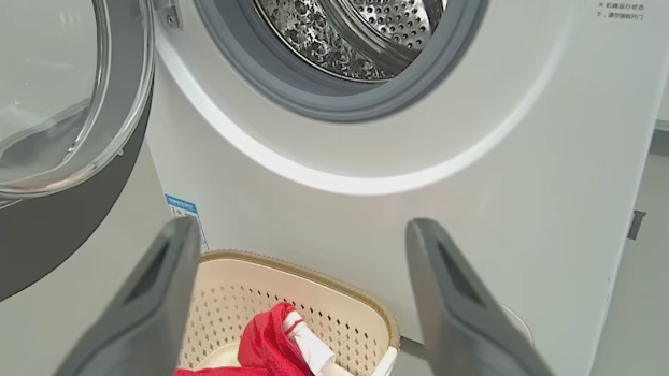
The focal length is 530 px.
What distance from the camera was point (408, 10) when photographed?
2.743ft

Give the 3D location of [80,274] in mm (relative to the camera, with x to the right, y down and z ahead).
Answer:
(-443, 150, 873)

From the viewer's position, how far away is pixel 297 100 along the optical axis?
22.79 inches

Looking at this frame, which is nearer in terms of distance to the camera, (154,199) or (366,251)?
(366,251)

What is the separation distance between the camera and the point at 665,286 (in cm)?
76.5

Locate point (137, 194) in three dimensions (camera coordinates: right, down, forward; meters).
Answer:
(-0.417, 0.014, 1.083)

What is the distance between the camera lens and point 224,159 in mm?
666

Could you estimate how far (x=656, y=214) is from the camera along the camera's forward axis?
910 mm

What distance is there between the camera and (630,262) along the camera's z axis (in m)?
0.81

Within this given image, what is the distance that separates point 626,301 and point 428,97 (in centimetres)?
44.9

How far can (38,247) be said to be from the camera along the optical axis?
0.45 metres

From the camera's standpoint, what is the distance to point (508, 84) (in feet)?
1.54

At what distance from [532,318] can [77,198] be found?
18.49 inches

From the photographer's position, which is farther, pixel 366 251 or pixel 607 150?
pixel 366 251

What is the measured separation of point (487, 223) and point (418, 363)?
9.25 inches

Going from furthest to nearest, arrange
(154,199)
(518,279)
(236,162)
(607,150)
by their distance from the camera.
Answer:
(154,199) > (236,162) > (518,279) > (607,150)

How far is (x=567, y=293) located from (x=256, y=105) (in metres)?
0.38

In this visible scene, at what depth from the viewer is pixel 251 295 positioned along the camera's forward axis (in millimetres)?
636

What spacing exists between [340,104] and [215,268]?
0.25m

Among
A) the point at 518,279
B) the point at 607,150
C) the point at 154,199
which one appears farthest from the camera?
the point at 154,199

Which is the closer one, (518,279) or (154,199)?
(518,279)

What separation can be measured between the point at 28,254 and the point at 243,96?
29.2cm

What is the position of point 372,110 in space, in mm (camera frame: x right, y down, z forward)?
(36, -77, 545)
